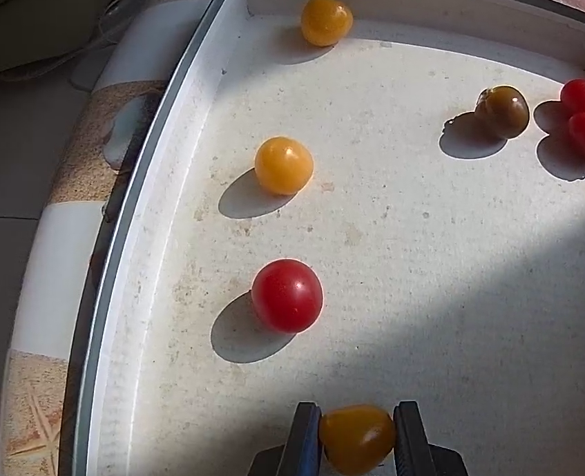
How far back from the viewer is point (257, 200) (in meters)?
0.161

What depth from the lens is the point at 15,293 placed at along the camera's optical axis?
81.9cm

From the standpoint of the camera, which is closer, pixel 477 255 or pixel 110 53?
pixel 477 255

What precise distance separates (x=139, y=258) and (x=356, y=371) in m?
0.083

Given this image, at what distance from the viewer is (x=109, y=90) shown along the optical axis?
19.6 centimetres

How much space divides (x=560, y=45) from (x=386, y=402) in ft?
0.645

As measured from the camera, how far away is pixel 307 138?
17.0 cm

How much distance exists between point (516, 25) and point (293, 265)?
16.8 centimetres

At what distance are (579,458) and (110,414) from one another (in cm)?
16.5

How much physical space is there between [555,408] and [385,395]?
63mm

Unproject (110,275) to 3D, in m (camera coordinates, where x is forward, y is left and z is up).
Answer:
(0.125, 0.057, -0.010)

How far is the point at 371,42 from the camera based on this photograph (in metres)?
0.190

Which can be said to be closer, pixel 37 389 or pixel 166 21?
pixel 37 389

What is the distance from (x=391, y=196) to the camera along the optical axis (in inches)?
6.13

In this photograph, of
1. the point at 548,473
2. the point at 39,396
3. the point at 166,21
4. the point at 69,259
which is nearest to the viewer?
the point at 548,473

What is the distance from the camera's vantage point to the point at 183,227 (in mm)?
161

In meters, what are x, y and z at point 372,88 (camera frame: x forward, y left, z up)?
(0.178, -0.033, 0.067)

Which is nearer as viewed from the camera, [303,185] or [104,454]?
[104,454]

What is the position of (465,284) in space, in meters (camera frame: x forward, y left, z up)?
(0.140, -0.060, -0.015)

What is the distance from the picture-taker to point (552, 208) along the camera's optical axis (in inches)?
5.83

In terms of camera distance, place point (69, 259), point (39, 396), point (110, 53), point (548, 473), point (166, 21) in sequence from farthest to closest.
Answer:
point (110, 53), point (166, 21), point (69, 259), point (39, 396), point (548, 473)

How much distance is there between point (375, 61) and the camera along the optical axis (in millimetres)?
185

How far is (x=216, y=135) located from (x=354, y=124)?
0.189ft
